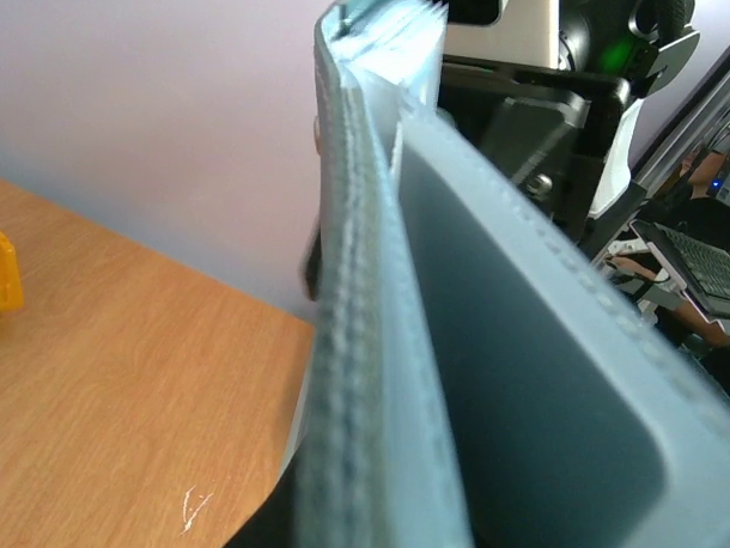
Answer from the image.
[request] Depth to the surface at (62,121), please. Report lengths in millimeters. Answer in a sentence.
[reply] In this image, the depth of the surface at (62,121) is roughly 699 millimetres.
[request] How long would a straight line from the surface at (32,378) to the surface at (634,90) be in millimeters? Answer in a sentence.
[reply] The vector from the surface at (32,378) to the surface at (634,90) has a length of 588 millimetres.
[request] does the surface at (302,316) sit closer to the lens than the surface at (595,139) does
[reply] no
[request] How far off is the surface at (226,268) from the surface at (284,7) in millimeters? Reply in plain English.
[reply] Straight-line distance, the surface at (284,7) to the surface at (226,268): 414 millimetres.
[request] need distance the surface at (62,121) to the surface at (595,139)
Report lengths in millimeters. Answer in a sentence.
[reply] A string stretched from the surface at (62,121) to the surface at (595,139) would measure 787 millimetres.
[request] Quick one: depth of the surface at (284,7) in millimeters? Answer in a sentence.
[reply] The distance from the camera to the surface at (284,7) is 611 millimetres.
